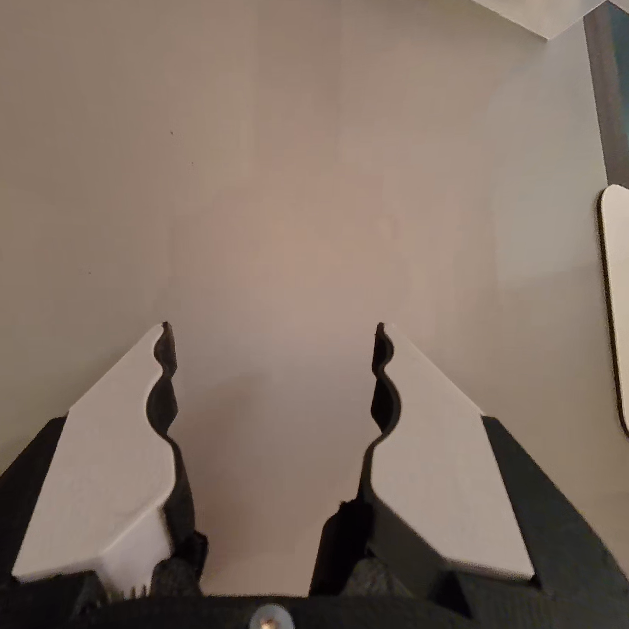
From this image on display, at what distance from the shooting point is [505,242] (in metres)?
0.302

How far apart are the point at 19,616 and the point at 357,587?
0.048 metres

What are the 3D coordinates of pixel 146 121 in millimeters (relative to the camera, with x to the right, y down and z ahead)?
(-80, -89, 187)

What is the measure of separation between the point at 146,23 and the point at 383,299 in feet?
0.601

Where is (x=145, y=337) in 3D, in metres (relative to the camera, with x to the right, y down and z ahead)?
(-0.052, 0.007, 0.113)

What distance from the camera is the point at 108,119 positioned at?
0.586 ft

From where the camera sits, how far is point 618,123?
16.55 inches

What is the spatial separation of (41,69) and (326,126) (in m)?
0.143

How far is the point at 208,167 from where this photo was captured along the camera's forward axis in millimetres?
198

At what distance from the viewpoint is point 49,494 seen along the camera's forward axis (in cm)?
6.2

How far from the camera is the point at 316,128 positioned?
0.781ft

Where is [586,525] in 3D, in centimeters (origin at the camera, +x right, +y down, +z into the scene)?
(4.6, 3.7, 6.8)

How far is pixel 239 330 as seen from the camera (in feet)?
0.612

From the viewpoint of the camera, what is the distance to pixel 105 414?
0.082 m

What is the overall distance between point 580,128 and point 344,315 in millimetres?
311

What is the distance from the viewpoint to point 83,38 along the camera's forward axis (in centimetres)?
18.1
